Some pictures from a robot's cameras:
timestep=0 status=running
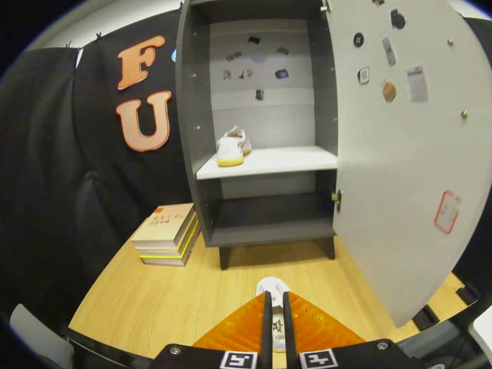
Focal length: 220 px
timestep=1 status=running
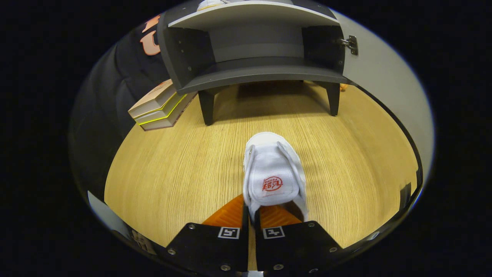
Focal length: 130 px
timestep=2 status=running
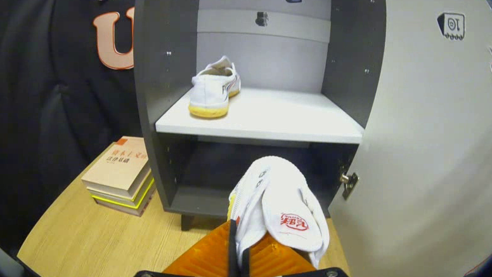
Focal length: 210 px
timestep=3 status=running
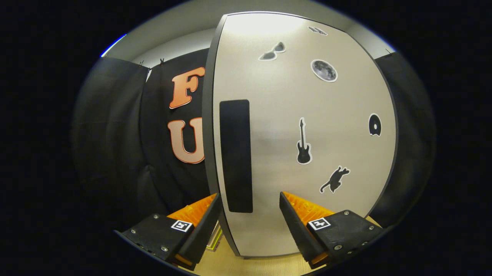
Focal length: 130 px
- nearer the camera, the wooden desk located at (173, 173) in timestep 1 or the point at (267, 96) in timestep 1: The wooden desk located at (173, 173) in timestep 1
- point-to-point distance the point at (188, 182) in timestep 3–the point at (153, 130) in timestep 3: 484 mm
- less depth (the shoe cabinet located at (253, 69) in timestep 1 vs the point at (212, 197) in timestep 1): The point at (212, 197) in timestep 1
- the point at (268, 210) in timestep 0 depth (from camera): 695 mm
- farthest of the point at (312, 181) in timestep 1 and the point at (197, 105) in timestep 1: The point at (197, 105) in timestep 1
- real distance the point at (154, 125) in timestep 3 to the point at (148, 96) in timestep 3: 256 mm
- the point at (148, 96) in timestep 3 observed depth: 607 mm
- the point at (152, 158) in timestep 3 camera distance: 699 mm
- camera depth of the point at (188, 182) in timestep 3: 748 mm
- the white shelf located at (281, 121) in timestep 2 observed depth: 348 mm
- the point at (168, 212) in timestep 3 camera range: 723 mm
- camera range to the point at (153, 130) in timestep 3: 668 mm
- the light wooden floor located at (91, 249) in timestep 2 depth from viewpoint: 337 mm
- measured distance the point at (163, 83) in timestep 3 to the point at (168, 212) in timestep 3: 1126 mm
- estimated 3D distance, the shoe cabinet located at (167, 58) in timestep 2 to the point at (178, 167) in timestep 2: 274 mm
